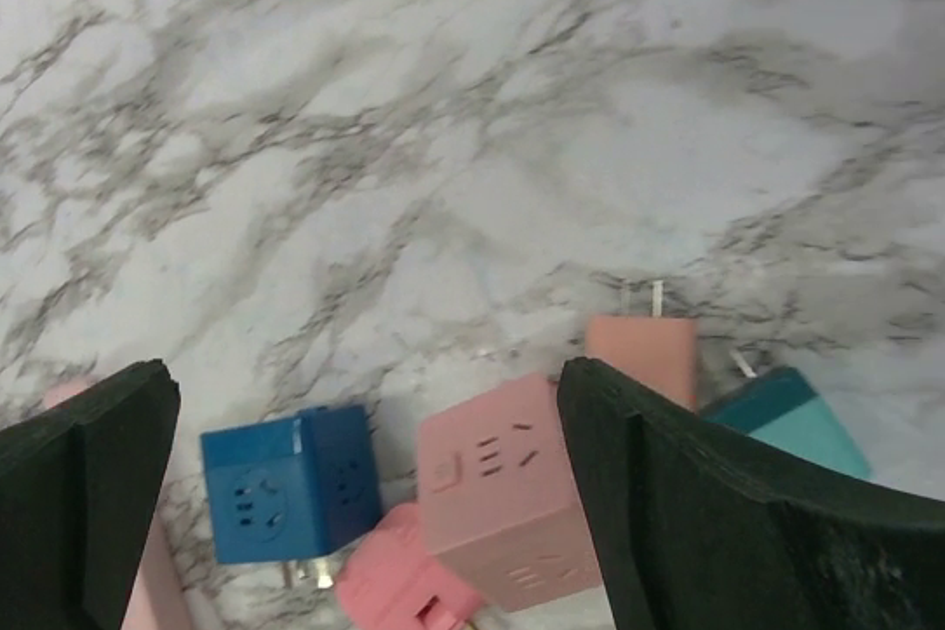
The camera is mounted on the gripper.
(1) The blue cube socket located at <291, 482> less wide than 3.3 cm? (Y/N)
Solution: N
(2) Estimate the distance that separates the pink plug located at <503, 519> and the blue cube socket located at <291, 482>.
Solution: About 9.8 cm, straight-line.
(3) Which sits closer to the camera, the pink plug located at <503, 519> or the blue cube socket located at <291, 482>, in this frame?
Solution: Pretty sure it's the pink plug.
